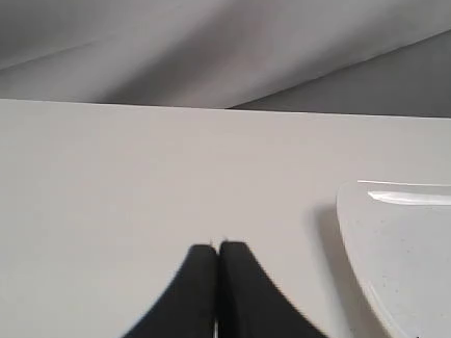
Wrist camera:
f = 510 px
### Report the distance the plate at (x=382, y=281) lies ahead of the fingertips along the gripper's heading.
0.233 meters

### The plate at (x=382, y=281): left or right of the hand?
right

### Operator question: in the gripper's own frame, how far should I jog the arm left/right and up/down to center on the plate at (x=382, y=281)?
right: 0.126 meters, then down: 0.147 meters

